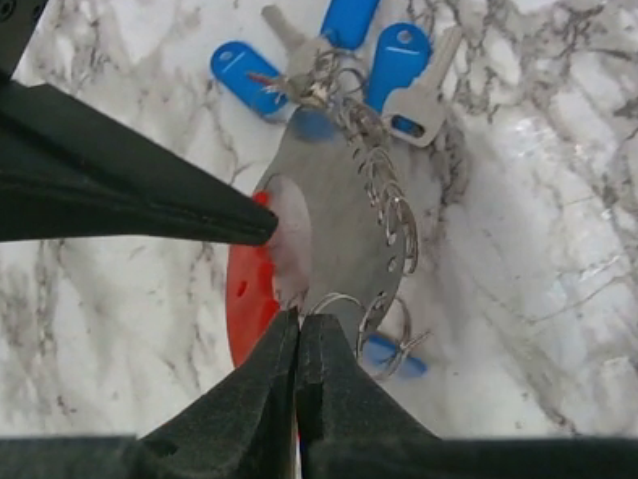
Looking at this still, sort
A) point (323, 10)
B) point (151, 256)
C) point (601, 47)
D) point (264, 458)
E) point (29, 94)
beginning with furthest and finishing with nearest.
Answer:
point (151, 256)
point (323, 10)
point (601, 47)
point (29, 94)
point (264, 458)

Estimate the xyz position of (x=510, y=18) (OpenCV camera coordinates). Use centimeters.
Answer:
(7.7, -8.8, 25.3)

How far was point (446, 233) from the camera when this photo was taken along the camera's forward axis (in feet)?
0.826

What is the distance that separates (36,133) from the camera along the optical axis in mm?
136

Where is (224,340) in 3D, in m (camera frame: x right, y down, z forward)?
(-0.042, 0.045, 0.287)

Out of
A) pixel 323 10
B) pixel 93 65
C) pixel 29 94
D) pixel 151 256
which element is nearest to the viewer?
pixel 29 94

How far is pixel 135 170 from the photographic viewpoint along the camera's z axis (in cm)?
14.8

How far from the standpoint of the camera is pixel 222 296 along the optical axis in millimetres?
290

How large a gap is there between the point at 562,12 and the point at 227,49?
148mm

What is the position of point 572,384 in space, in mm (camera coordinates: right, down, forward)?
(91, 52, 225)

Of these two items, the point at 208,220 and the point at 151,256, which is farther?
the point at 151,256

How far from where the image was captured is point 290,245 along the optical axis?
166 millimetres

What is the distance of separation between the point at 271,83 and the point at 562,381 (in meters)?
0.173

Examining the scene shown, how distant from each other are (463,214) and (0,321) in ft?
0.839

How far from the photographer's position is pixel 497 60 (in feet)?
0.829

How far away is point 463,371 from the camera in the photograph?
0.791ft

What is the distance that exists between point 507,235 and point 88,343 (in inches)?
8.26

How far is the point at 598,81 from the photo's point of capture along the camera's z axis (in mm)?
235

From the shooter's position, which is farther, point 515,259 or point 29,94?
point 515,259

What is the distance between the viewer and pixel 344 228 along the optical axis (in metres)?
0.168

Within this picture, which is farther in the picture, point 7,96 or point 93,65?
point 93,65

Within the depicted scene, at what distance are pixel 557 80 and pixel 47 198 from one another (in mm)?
193

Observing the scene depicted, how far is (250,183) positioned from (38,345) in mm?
147
